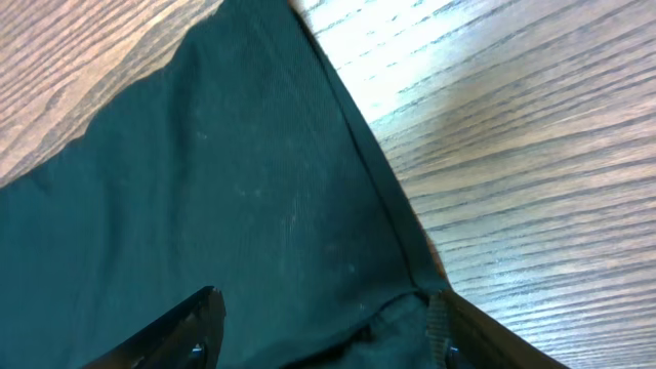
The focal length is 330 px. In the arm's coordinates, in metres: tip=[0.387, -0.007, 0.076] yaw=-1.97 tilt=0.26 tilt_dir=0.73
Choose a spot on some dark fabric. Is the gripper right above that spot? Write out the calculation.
Dark fabric: pixel (221, 188)
Going straight down, the gripper lands at: (364, 201)
Error right in the image ~ -0.082 m
Error up in the image ~ 0.000 m
Image right, in the arm's axes = (cos(yaw), sin(yaw)) = (cos(-1.97), sin(-1.97)) = (-0.389, -0.921)
Image up, in the arm's axes = (-sin(yaw), cos(yaw)) = (0.921, -0.389)
Move = error right * image right + error up * image up = -0.082 * (-0.389, -0.921) + 0.000 * (0.921, -0.389) = (0.032, 0.076) m
Target = tip + move = (0.387, -0.007) + (0.032, 0.076) = (0.419, 0.069) m
Distance to move = sqrt(0.032**2 + 0.076**2) = 0.082 m
Lined up (within 0.02 m)? 0.082 >= 0.02, so no
